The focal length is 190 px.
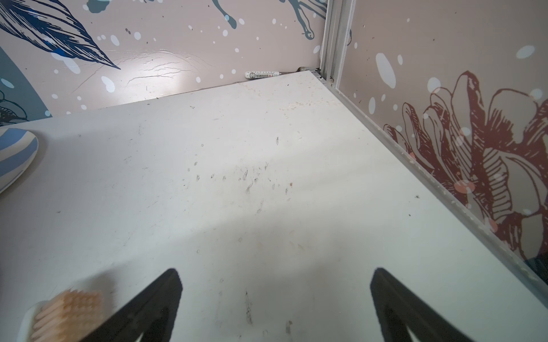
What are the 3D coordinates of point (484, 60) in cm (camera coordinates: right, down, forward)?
(22.4, -10.9, 20.5)

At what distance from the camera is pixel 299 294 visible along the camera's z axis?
15.9cm

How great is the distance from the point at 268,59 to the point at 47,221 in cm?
44.3

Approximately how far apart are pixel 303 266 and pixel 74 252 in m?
0.220

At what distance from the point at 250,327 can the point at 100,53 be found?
47.6 cm

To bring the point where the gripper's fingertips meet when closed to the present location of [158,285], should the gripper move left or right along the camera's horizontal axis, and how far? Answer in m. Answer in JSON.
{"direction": "left", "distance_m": 0.049}

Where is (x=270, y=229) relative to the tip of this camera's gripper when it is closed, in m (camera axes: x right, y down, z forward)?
(-0.005, 0.007, 0.100)

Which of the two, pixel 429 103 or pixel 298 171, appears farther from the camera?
pixel 429 103

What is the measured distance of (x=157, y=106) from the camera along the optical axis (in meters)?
0.352

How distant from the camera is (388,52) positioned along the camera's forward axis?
31.5cm

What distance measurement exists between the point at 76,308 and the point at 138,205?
9.7cm

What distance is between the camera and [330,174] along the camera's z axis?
0.784ft

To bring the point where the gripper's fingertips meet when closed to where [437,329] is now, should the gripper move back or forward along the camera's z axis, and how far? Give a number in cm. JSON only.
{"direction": "back", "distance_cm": 3.5}

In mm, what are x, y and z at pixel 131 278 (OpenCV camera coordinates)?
(-127, 91, 169)

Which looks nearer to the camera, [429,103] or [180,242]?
[180,242]

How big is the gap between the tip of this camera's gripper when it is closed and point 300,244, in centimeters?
9.4

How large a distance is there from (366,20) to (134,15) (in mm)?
410

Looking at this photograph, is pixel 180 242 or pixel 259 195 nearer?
pixel 180 242

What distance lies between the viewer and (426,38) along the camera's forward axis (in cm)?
25.5

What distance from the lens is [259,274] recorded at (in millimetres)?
169

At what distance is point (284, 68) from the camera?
1.546ft

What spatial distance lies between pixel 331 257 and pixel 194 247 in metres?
0.130

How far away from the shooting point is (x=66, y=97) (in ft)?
1.190

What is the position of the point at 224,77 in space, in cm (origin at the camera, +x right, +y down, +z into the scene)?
(-11.6, -19.5, 43.9)

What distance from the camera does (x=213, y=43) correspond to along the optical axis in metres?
0.397

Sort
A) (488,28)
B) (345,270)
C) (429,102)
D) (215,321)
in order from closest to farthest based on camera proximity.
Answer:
(215,321) → (345,270) → (488,28) → (429,102)

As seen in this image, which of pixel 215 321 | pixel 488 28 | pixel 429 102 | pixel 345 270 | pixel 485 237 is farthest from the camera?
pixel 429 102
